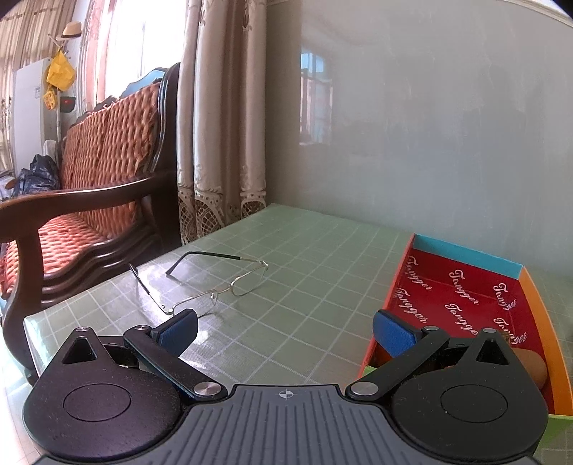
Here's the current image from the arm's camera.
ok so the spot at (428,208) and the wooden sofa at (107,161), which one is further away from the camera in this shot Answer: The wooden sofa at (107,161), by depth.
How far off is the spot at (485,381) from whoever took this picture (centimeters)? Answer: It's about 5.3 cm away.
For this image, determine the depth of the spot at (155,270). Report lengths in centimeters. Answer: The camera is 32.8 cm from the spot at (155,270).
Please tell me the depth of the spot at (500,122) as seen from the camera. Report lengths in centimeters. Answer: 33.9 cm, roughly.
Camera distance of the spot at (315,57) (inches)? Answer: That's 19.5 in.
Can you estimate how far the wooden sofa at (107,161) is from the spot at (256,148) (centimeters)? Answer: Straight line: 65.3 cm.
